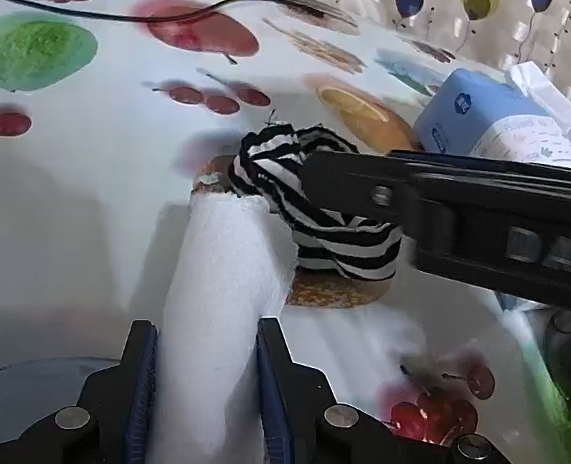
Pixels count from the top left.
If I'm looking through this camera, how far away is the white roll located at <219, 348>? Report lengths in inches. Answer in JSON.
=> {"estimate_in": 4.1}
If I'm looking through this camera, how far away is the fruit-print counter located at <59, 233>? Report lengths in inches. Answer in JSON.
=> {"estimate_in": 5.8}
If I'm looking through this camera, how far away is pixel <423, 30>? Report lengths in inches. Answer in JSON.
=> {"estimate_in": 23.6}
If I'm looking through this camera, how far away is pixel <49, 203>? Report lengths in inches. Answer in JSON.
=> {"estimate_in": 6.0}
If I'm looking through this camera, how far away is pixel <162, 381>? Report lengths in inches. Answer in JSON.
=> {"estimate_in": 3.9}
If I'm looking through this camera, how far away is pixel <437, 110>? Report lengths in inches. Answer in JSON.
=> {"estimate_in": 10.4}
